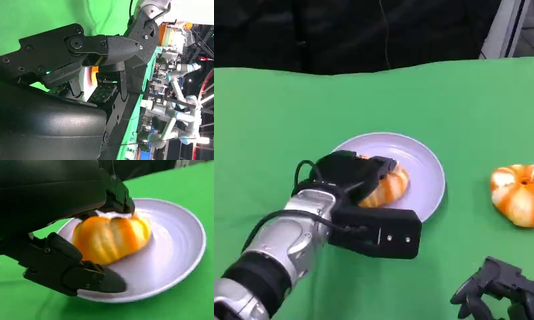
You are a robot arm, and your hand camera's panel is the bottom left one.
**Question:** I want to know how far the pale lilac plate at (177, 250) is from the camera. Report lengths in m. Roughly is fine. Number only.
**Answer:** 0.16

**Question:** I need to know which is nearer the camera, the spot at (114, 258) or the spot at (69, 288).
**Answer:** spot at (69, 288)

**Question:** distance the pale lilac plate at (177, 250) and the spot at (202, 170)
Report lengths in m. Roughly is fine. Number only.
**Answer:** 0.32

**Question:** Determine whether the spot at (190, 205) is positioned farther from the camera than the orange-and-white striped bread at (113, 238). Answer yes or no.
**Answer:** yes

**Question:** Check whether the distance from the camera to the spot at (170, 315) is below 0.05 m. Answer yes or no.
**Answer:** no

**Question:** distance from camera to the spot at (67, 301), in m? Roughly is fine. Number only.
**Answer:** 0.14

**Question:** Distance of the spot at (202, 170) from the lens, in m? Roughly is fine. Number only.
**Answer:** 0.35

